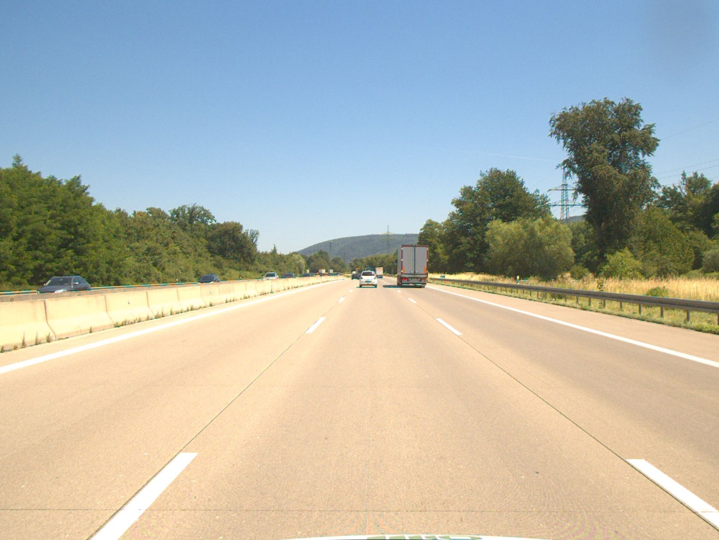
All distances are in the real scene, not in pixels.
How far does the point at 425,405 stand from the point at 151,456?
3.32 meters

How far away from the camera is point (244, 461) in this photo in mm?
5860

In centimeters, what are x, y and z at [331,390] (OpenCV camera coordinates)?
(-36, 146, 931)

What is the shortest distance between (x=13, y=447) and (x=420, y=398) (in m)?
4.40

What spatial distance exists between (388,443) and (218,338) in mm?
10424

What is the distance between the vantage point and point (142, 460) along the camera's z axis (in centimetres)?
590

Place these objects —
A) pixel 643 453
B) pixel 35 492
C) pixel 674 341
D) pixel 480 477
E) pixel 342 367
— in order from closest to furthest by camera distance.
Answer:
pixel 35 492
pixel 480 477
pixel 643 453
pixel 342 367
pixel 674 341

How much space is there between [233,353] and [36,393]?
454 cm

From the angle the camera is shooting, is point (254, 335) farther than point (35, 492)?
Yes

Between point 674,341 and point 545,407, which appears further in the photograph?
point 674,341

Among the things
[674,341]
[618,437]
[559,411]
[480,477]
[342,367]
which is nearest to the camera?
[480,477]

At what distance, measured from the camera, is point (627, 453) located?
606cm

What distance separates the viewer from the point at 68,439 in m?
6.60

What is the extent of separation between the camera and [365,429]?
700 cm

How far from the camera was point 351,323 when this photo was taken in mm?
20681

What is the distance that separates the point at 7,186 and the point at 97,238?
1186 cm

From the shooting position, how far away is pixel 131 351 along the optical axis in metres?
13.7

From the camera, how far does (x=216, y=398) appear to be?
8713 mm

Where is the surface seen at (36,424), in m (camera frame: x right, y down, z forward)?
(-3.18, 1.45, 7.28)

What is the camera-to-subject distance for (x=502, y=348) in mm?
14336

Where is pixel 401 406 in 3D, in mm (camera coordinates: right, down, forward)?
(473, 1472, 8204)

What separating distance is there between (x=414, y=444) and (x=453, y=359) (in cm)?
619

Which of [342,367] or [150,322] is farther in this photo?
[150,322]
